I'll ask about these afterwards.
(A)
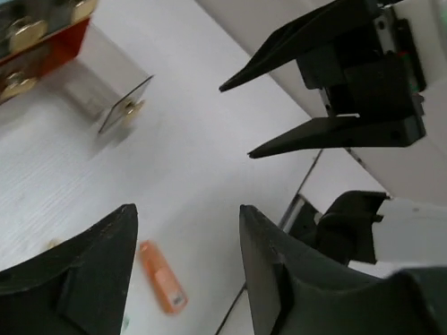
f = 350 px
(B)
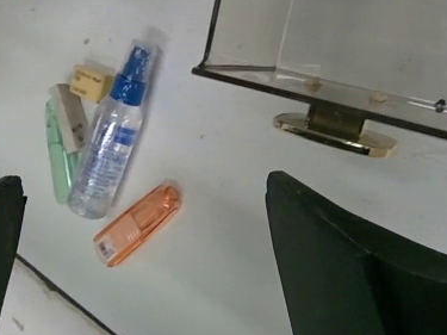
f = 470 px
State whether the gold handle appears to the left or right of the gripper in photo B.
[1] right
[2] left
[1] right
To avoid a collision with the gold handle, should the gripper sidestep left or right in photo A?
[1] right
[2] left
[1] right
